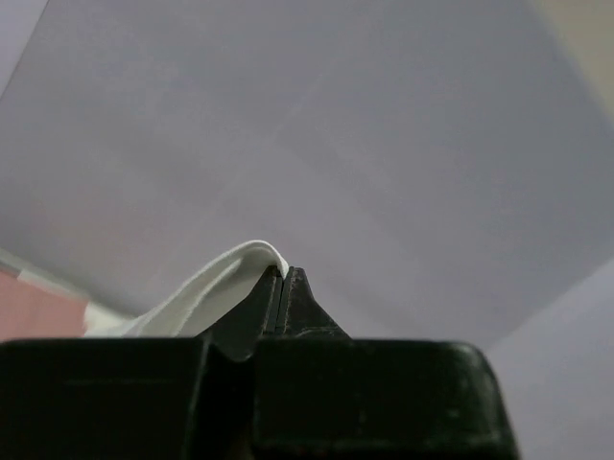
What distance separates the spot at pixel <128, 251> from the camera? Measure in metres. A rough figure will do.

0.76

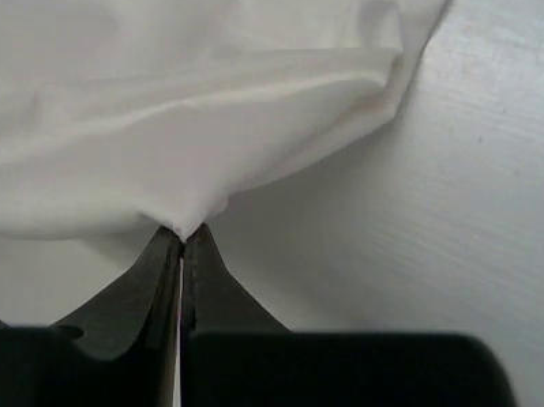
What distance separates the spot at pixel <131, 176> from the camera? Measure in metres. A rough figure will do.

0.18

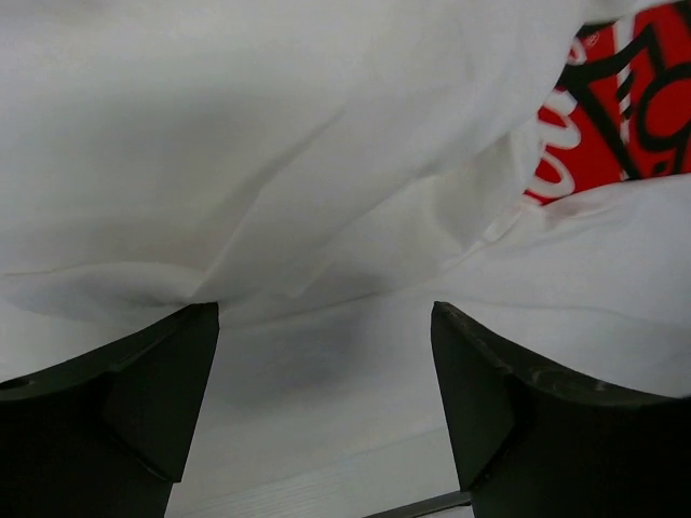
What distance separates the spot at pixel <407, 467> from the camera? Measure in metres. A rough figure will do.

0.26

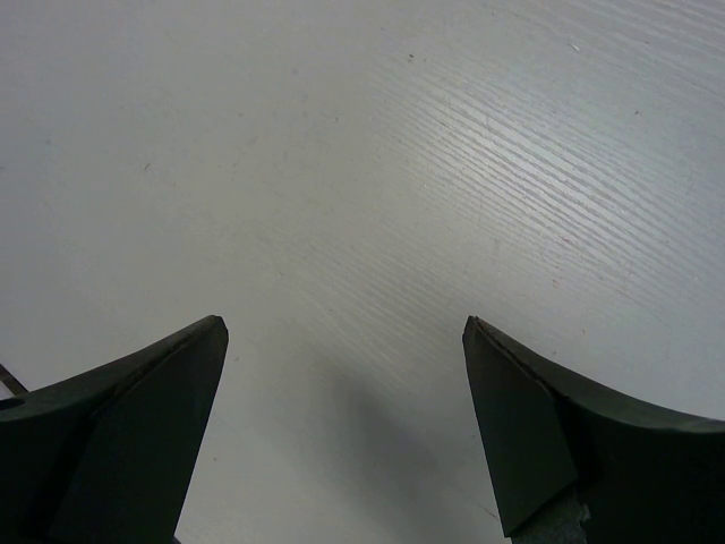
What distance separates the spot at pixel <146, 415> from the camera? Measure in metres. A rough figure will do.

0.10

